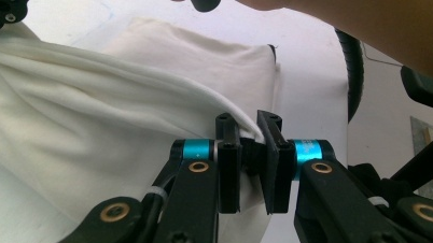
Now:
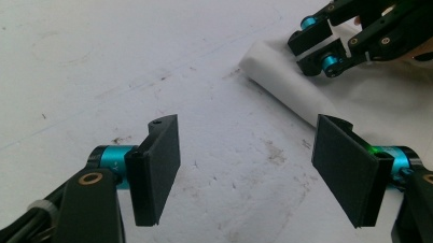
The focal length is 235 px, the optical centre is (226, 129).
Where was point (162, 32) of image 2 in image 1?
out of view
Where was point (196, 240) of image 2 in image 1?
out of view
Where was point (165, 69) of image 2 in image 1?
out of view
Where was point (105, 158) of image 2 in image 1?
on the gripper
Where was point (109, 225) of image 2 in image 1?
on the gripper
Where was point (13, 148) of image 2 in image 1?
out of view
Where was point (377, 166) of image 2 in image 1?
on the gripper
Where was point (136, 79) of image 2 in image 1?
out of view
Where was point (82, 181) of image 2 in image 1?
on the gripper
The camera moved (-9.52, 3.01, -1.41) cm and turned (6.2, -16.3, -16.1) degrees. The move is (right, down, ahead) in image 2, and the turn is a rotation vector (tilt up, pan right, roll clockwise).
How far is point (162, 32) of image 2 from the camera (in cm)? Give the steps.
Match in image 1: out of view, so can't triangulate
Estimated depth: about 26.4 cm
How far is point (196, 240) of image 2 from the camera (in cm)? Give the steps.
Match in image 1: out of view, so can't triangulate
Estimated depth: about 13.3 cm
